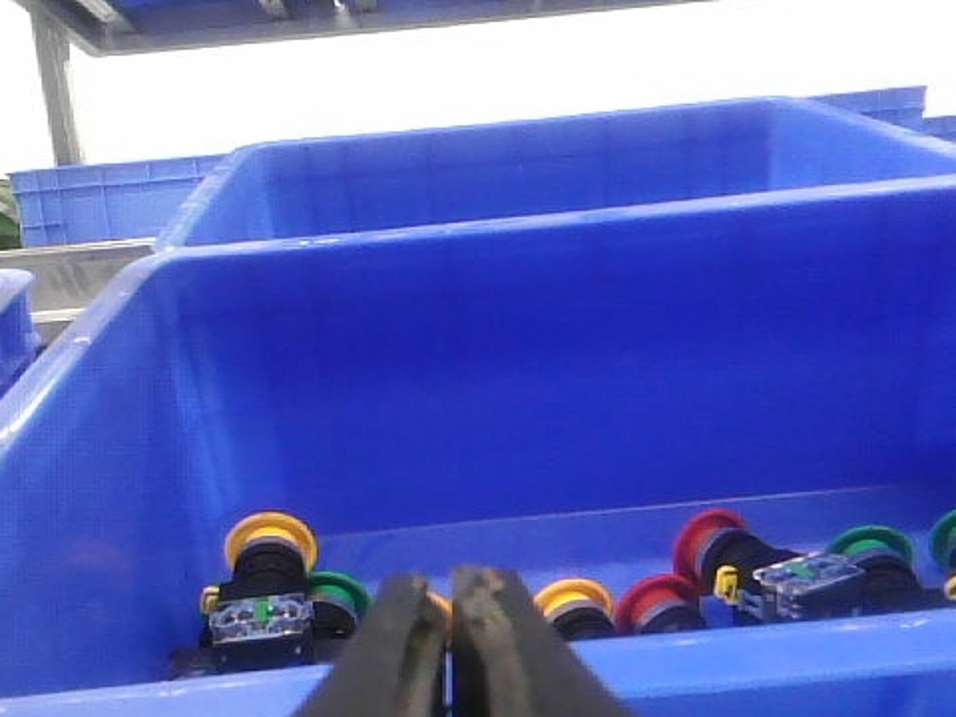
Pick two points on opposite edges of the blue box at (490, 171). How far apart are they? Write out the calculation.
Actual size: about 43.4 cm
Endpoints: (187, 199), (911, 133)
Size in the image = sqrt((911 - 187)^2 + (199 - 133)^2) = 727 px
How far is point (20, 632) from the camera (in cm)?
27.4
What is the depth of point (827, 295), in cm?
47.4
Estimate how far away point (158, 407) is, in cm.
42.6
